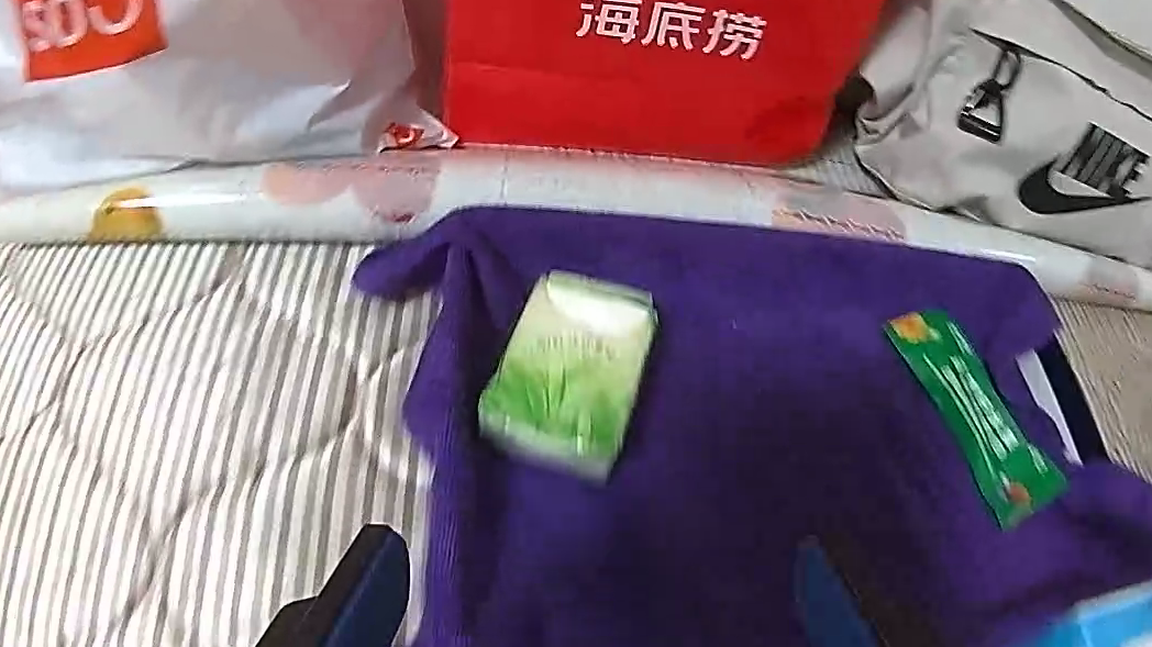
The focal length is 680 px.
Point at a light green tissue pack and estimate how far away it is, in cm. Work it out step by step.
Pixel: (568, 376)
Edge pixels: (503, 350), (639, 393)
Size in the image = sqrt((639 - 503)^2 + (393 - 350)^2) = 143 px
Physical size ≈ 5.5 cm
Depth = focal length * physical size / size in the image = 680 * 5.5 / 143 = 26.2 cm
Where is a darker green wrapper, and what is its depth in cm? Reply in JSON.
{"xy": [975, 416], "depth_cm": 31.0}
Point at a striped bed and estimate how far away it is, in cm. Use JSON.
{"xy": [153, 435], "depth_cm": 23.9}
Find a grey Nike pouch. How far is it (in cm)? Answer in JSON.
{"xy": [1042, 116], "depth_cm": 33.7}
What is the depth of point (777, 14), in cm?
30.8
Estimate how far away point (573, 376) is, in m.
0.26
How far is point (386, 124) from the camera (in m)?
0.33
